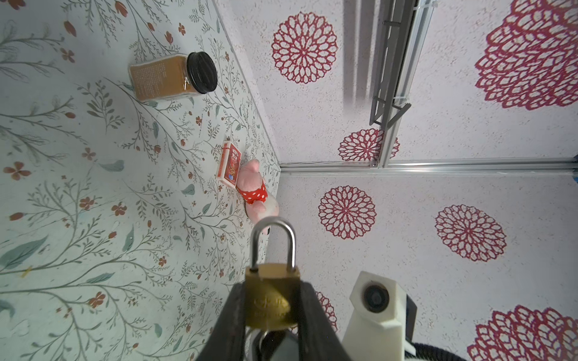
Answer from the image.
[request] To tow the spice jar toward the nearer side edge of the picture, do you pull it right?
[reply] No
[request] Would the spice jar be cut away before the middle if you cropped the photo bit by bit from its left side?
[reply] Yes
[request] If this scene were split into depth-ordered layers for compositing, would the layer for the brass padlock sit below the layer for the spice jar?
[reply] No
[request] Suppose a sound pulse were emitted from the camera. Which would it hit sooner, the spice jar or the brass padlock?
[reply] The brass padlock
